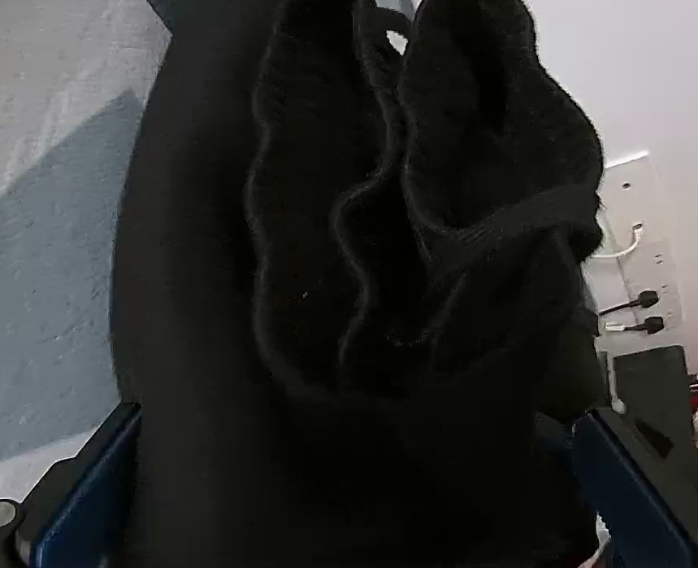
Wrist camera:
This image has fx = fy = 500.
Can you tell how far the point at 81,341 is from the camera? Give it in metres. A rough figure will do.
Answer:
0.10 m
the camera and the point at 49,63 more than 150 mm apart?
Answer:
Nope
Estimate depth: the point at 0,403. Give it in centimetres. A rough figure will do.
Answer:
8 cm
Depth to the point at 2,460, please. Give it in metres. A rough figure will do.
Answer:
0.08 m
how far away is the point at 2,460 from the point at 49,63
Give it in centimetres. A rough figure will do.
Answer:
9 cm
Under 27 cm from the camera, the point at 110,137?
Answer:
Yep
